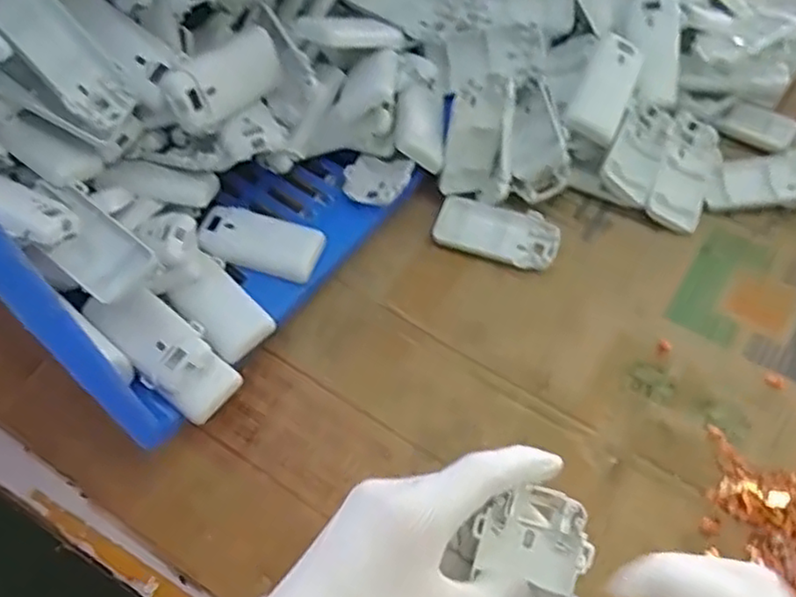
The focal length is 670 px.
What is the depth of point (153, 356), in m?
0.45
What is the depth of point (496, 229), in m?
0.54
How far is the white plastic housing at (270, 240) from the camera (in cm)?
51.6
